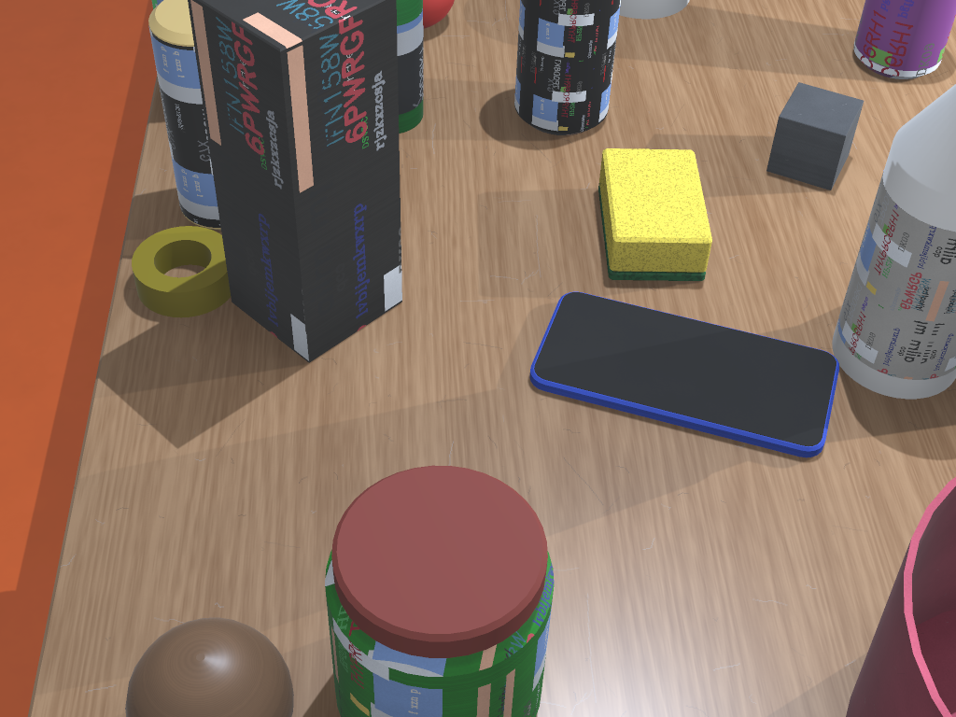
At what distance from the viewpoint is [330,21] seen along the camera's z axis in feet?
1.949

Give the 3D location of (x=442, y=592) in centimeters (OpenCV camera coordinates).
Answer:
(-1.3, 8.7, 49.1)

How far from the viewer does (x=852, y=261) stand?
31.02 inches

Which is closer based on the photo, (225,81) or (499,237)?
(225,81)

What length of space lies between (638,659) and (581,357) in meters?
0.182

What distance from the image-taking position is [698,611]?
2.012 ft

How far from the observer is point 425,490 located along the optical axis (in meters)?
0.524

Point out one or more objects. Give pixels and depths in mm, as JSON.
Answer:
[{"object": "cube", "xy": [814, 135], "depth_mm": 814}, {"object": "jar", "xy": [439, 598], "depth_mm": 489}]

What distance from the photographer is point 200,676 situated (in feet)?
1.668

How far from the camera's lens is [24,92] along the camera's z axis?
199.7 centimetres

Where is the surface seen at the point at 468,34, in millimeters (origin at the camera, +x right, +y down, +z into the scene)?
(-7, -233, 951)

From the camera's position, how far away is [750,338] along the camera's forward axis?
728 millimetres

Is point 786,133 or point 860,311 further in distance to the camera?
point 786,133

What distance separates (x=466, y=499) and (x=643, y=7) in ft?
1.821

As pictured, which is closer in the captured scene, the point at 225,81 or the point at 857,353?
the point at 225,81

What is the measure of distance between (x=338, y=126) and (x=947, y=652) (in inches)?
14.58

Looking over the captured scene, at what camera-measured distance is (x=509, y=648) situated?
496mm

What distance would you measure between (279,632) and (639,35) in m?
0.545
